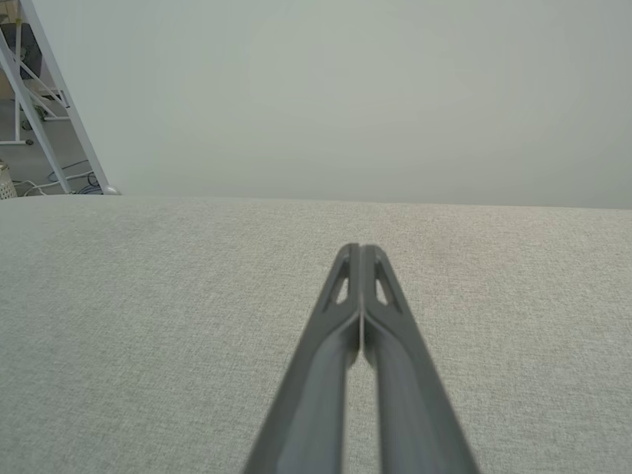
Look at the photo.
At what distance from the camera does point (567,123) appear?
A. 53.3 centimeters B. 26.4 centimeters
A
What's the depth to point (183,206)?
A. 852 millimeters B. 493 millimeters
B
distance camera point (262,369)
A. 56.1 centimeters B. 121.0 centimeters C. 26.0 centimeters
C
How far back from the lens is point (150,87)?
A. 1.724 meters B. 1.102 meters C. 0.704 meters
C
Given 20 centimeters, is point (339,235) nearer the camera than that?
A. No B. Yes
A
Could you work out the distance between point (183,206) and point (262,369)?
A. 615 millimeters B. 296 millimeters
B
